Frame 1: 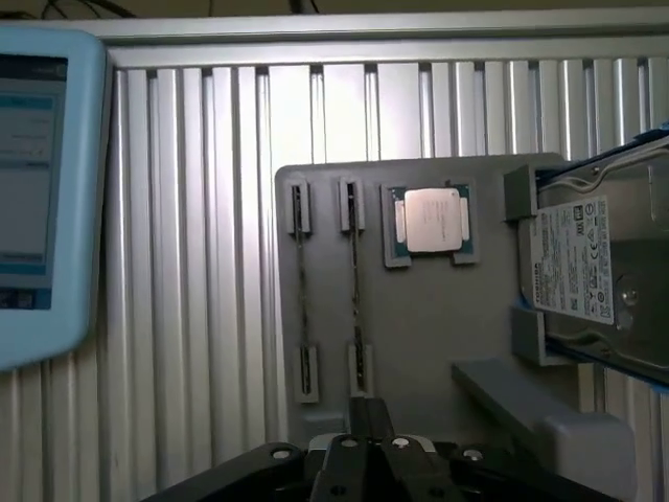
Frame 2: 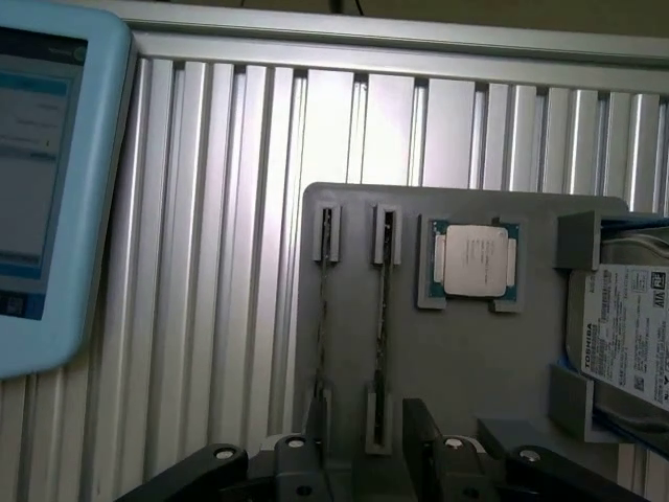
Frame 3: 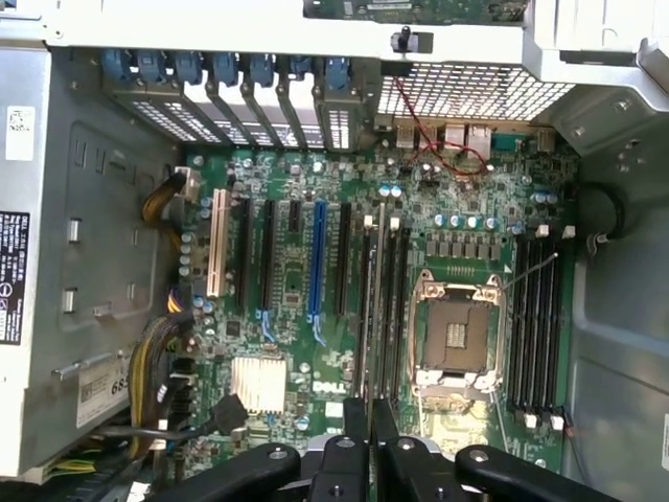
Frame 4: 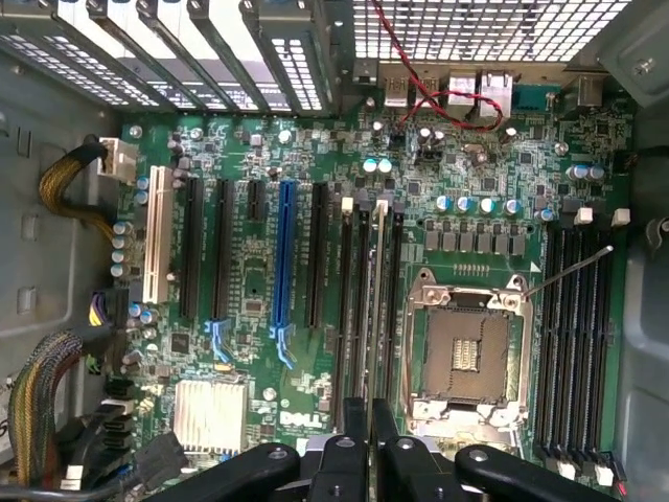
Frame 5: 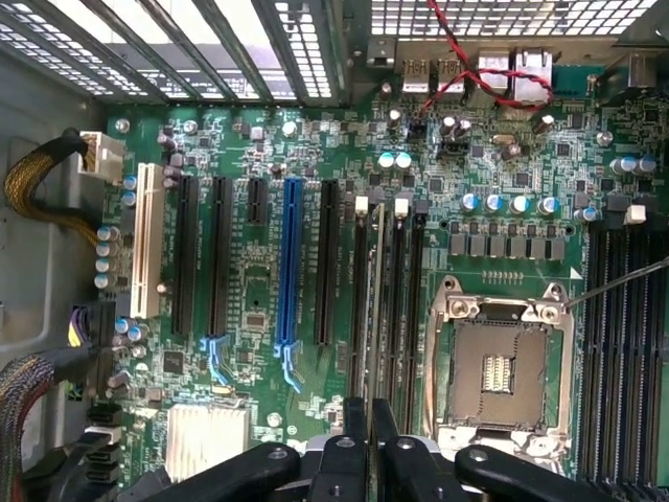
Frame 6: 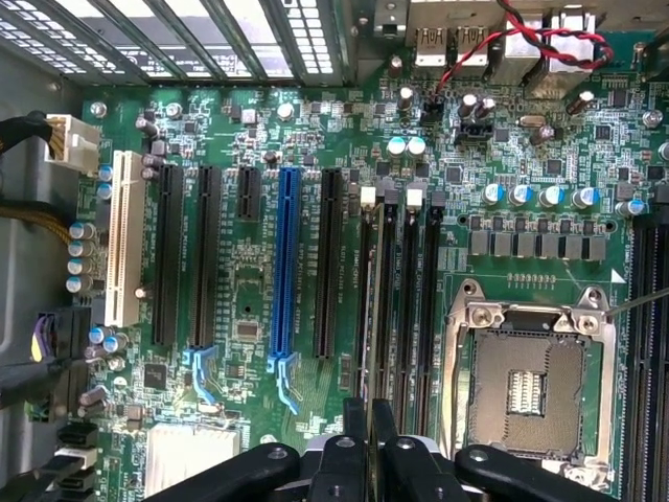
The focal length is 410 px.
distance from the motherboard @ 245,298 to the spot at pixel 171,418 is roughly 7 cm
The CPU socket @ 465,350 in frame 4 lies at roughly 25 cm from the camera.
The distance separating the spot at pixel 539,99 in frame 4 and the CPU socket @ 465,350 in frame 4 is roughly 16 cm.
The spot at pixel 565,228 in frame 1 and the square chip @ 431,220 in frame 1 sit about 8 cm from each other.
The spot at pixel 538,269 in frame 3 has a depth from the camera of 33 cm.
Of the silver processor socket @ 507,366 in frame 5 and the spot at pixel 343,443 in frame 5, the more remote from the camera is the silver processor socket @ 507,366 in frame 5.
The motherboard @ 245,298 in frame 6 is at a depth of 21 cm.
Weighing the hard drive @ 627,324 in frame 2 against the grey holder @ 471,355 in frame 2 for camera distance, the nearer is the hard drive.
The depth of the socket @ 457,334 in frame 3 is 33 cm.
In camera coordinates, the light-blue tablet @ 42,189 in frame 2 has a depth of 24 cm.
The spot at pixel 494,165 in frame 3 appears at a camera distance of 34 cm.
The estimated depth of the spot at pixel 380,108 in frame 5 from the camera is 23 cm.
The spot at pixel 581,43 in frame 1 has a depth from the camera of 30 cm.
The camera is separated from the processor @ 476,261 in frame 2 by 25 cm.
